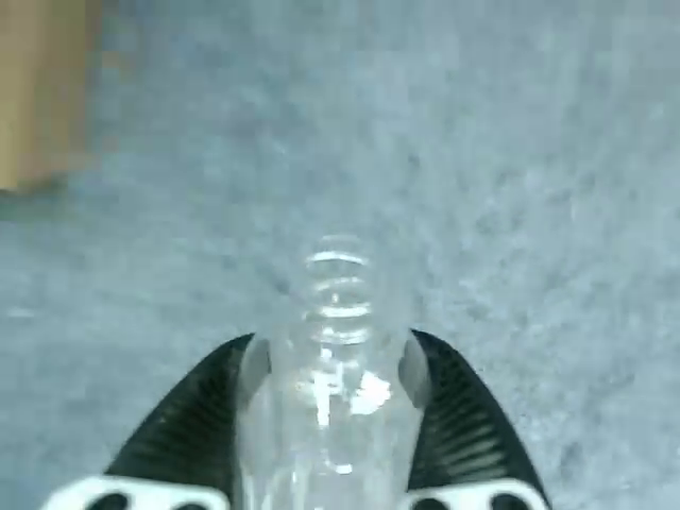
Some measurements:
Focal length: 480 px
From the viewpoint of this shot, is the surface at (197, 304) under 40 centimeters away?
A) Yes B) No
A

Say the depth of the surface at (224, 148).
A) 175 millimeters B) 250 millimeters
A

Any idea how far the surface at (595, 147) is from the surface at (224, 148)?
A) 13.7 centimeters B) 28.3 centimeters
A

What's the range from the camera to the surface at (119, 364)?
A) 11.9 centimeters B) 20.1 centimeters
B

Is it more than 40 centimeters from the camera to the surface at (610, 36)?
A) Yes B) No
B

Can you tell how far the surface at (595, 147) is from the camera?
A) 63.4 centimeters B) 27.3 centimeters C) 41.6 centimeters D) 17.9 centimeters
D

